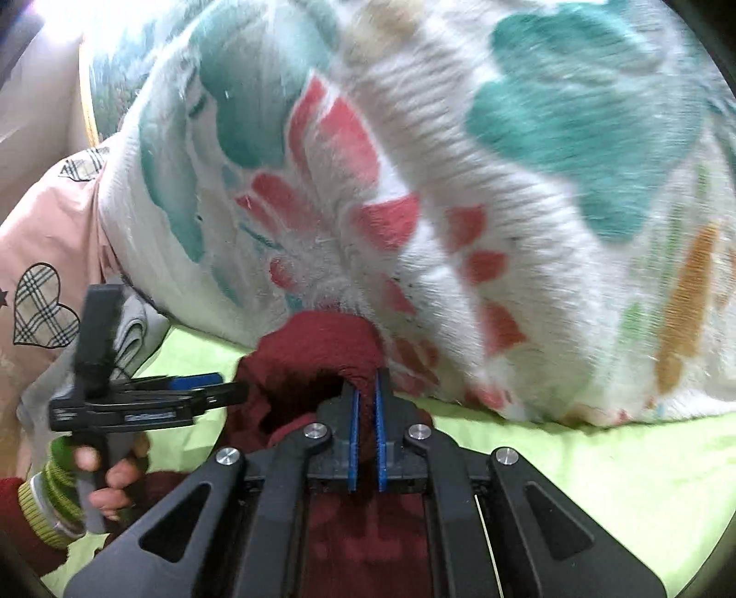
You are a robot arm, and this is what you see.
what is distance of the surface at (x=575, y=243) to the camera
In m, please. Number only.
0.113

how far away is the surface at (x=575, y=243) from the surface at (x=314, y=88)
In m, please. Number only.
0.154

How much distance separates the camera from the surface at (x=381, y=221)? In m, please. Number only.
0.144

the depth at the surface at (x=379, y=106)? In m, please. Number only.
0.112

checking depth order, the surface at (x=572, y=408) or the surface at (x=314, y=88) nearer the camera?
surface at (x=314, y=88)

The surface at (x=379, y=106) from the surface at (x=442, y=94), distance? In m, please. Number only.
0.031

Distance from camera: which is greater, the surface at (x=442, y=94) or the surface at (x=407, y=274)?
surface at (x=407, y=274)

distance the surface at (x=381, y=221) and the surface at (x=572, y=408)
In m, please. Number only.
0.192

